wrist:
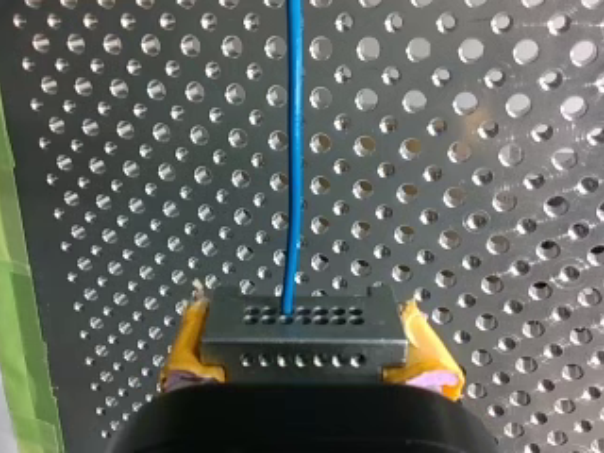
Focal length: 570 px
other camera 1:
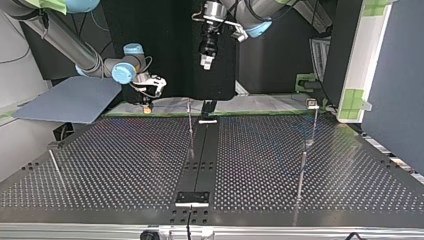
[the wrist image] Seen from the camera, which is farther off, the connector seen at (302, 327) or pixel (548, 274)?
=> Pixel (548, 274)
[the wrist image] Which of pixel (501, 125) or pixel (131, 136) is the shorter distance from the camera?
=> Pixel (501, 125)
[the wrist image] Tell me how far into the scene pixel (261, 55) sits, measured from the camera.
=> 24.9 cm
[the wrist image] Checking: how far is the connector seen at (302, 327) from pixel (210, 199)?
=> 18.1 cm
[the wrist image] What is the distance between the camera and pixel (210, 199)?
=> 28.5 cm
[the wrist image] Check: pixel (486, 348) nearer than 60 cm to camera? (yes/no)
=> Yes
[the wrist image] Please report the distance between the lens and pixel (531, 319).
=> 26.1 cm
